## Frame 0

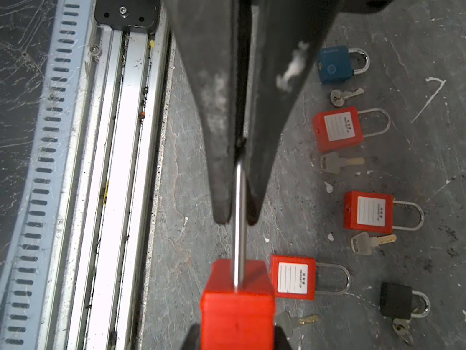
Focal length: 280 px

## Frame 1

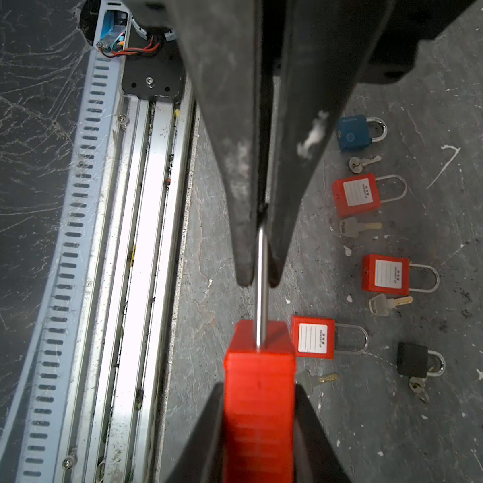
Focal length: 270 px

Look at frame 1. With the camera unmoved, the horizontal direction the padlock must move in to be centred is left.
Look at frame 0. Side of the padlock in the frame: right.
